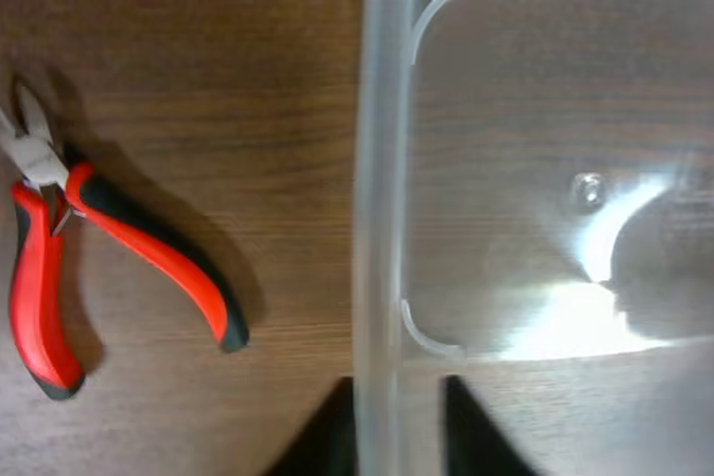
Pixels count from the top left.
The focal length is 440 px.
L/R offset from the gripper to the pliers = Left: 10.3 centimetres.
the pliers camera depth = 14.0 centimetres.
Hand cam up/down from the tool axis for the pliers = Up.
